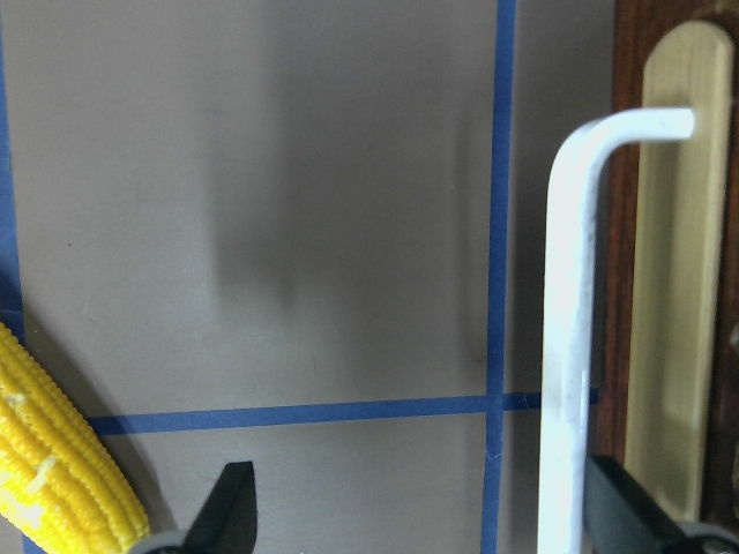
Which way should I jog the tool to line it up with the white bent bar at [572, 346], left or right?
Right.
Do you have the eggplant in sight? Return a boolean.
False
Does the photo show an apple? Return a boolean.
False
